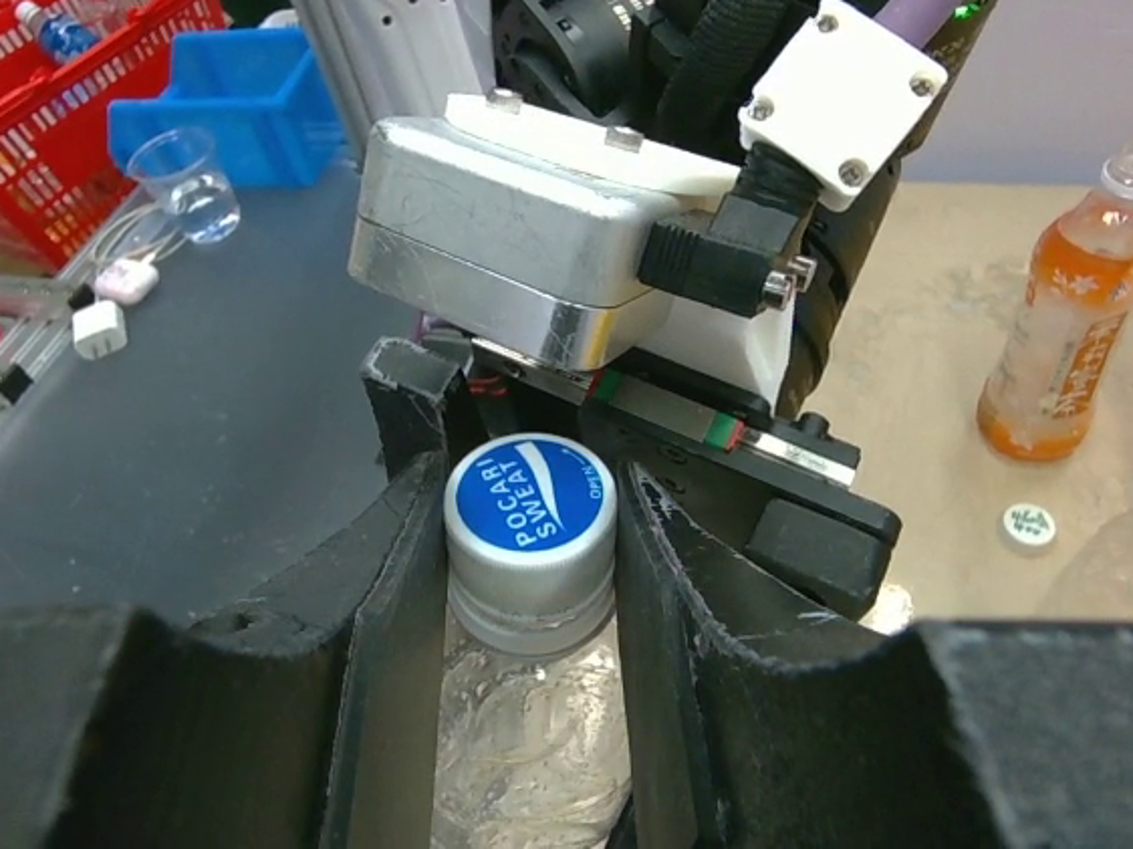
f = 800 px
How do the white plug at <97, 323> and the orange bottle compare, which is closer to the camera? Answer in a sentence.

The white plug at <97, 323> and the orange bottle differ in depth, and the closer of them is the orange bottle.

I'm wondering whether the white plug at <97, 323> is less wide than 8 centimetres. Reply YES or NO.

YES.

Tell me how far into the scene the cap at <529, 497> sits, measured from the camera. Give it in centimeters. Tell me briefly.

The cap at <529, 497> sits 12.7 centimetres from the camera.

